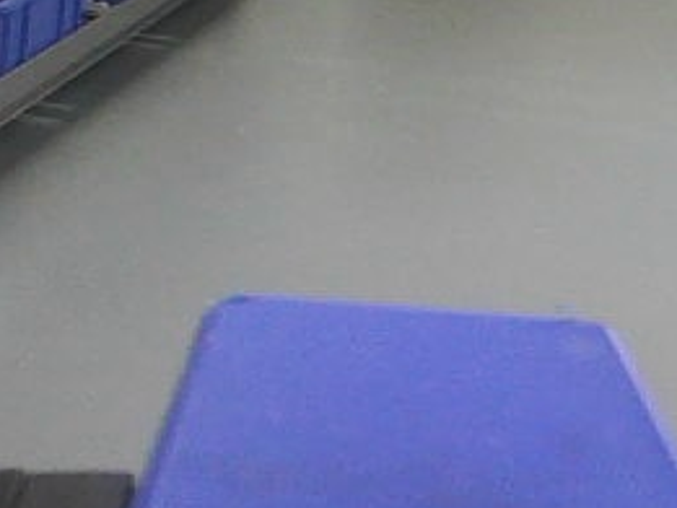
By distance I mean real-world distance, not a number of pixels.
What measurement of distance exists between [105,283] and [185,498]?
207.7cm

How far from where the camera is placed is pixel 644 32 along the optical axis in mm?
3260

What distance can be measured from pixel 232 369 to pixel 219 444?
0.012m

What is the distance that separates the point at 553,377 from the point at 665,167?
2524mm

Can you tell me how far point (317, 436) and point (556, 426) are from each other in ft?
0.060

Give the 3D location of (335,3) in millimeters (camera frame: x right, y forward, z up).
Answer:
(-6, 3433, 675)

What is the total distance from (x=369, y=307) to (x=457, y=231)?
2.192m

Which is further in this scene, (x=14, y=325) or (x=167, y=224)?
(x=167, y=224)

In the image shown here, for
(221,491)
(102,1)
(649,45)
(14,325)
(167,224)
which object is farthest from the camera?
(649,45)

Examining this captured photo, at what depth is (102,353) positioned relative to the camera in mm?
1952

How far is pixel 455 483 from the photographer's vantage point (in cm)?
9.2

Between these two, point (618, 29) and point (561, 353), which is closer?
point (561, 353)

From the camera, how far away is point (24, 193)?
2427mm

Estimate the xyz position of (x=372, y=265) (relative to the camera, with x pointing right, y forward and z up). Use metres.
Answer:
(0.058, 2.186, -0.020)

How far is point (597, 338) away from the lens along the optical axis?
0.369 feet

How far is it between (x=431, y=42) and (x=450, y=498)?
313.6 centimetres

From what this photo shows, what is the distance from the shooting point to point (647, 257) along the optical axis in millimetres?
2214

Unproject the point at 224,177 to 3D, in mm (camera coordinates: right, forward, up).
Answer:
(-219, 2486, 148)

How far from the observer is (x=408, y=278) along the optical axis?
2.151 metres

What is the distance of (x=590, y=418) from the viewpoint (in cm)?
10.0

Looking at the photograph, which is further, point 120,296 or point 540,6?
point 540,6

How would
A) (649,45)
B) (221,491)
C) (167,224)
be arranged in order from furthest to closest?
(649,45)
(167,224)
(221,491)

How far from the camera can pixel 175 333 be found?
1.999 m
